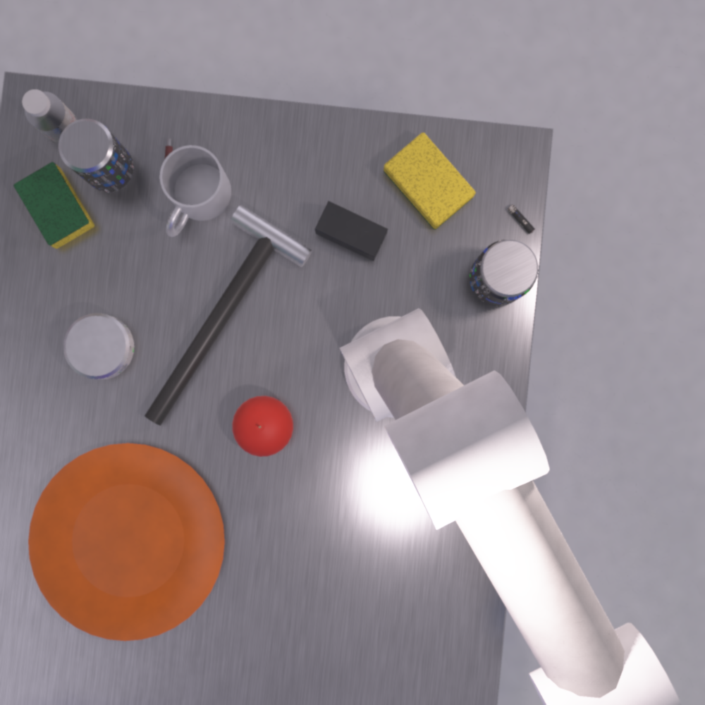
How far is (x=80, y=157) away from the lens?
3.914ft

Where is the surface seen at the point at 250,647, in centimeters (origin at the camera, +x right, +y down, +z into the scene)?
(-13.2, 38.2, 128.6)

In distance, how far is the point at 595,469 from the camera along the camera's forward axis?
2.083 m

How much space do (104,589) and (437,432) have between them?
0.654 meters

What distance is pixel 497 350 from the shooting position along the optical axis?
4.281 ft

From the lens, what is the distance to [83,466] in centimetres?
128.4

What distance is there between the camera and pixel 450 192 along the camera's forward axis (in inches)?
50.58

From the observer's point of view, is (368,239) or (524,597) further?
(368,239)

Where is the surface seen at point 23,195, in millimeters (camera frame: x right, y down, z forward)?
(-424, -202, 1280)

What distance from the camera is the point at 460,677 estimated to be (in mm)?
1285

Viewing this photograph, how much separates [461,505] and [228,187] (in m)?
0.621

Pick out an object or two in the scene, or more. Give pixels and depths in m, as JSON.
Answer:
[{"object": "plate", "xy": [126, 541], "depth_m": 1.288}, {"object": "battery", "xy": [521, 219], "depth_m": 1.303}]

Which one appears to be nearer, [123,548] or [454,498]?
[454,498]

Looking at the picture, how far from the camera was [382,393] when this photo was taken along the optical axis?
1.080 meters

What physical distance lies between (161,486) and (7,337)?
283 mm

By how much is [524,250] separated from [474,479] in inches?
18.44

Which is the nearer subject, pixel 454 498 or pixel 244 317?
pixel 454 498

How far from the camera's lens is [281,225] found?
131.2 cm
